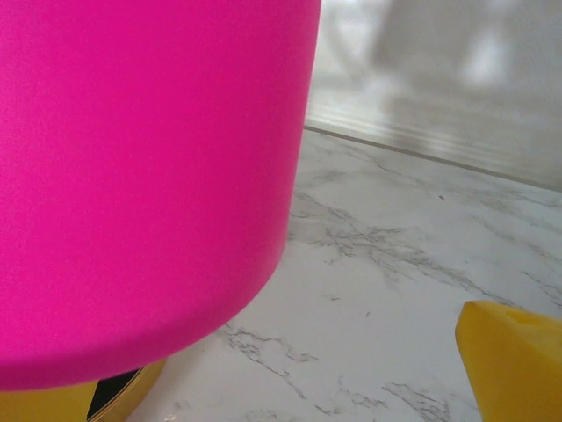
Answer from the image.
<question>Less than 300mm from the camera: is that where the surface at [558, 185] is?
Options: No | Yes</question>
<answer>No</answer>
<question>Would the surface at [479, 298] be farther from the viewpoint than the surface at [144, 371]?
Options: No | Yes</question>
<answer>Yes</answer>
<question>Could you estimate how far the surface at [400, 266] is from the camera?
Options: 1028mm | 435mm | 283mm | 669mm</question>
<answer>283mm</answer>
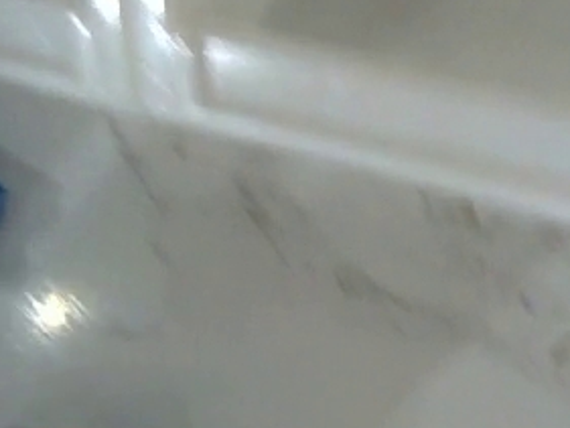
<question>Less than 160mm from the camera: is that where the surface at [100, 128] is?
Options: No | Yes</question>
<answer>No</answer>
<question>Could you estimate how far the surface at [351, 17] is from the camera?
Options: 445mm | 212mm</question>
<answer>212mm</answer>
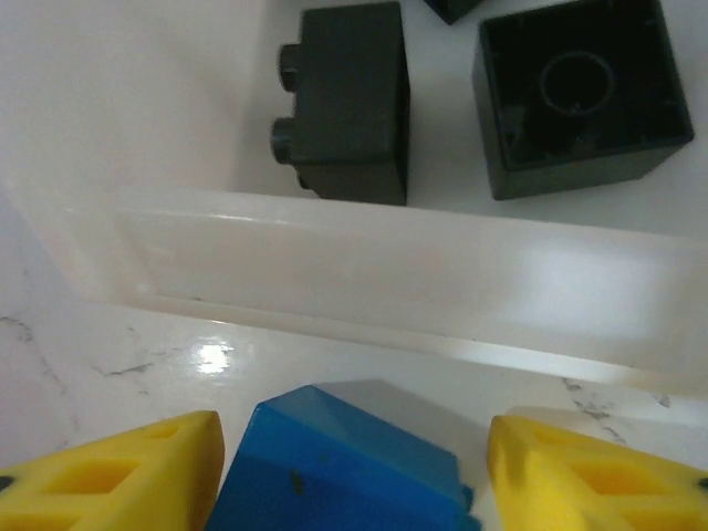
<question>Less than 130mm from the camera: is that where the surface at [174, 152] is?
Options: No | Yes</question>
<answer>Yes</answer>
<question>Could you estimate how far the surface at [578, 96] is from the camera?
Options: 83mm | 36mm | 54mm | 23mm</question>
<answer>83mm</answer>
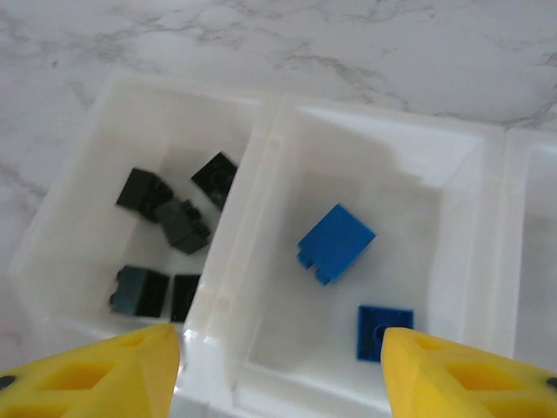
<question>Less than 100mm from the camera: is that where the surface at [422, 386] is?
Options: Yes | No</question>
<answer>Yes</answer>
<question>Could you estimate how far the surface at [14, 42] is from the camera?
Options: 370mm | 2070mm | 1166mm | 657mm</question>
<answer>370mm</answer>
